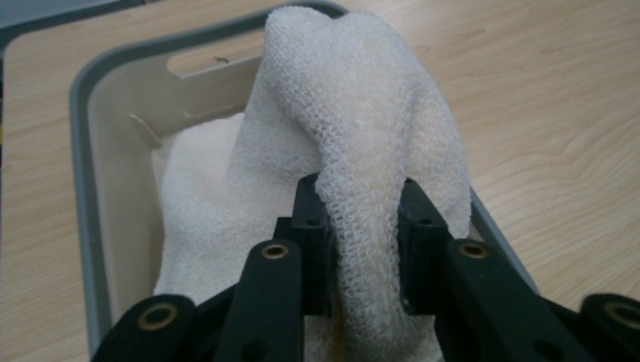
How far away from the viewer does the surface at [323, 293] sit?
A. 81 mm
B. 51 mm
A
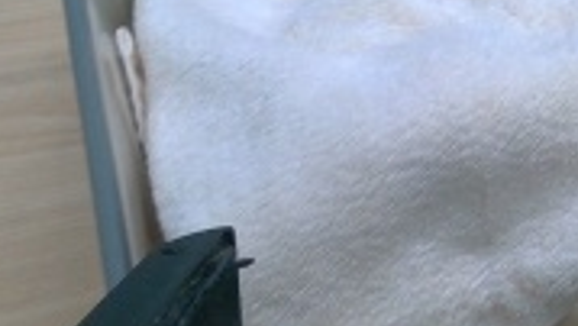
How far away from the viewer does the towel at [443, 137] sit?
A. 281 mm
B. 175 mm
B
